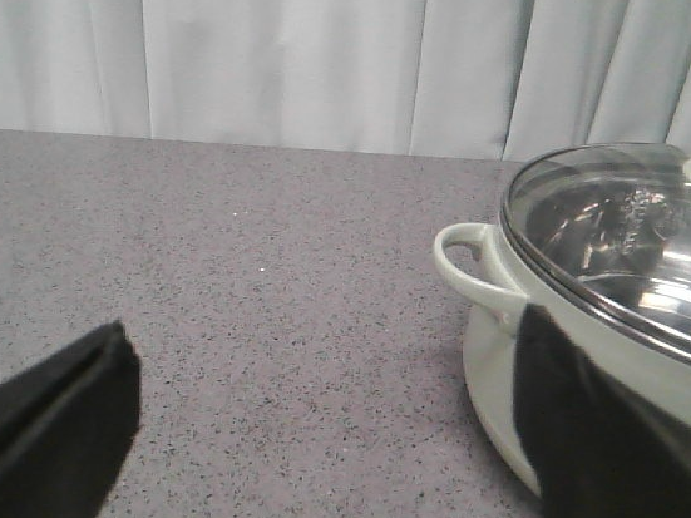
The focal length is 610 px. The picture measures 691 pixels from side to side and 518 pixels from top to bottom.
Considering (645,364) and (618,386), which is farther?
(645,364)

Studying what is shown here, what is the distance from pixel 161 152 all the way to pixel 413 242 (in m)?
0.337

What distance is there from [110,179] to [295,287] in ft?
0.912

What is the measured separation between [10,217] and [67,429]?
56.8 centimetres

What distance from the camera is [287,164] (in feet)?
2.342

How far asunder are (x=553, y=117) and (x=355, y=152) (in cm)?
24.0

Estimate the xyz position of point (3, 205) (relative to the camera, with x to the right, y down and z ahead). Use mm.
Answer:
(-330, -52, 596)

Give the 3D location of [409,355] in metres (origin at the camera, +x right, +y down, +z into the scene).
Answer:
(0.045, 0.068, 0.439)

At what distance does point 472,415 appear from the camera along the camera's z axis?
1.289 ft

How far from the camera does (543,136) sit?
0.745 m

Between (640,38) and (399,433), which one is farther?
(640,38)

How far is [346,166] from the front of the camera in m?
0.720

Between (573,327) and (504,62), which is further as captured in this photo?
(504,62)

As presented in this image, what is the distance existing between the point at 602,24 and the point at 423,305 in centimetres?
40.7

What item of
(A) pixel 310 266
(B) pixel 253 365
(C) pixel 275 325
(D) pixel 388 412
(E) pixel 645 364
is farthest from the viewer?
(A) pixel 310 266

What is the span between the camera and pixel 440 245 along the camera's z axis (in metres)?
0.327

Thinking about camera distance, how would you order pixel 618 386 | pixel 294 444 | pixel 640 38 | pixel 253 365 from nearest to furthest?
pixel 618 386 < pixel 294 444 < pixel 253 365 < pixel 640 38

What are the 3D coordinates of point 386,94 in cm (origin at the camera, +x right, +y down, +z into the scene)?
(4.9, -19.4, 71.9)

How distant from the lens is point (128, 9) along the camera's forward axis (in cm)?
66.5

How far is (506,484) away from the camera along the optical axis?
1.149 ft

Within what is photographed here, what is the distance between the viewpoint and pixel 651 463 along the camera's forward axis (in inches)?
3.00

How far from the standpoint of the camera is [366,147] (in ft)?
2.475

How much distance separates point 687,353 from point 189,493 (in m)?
0.250
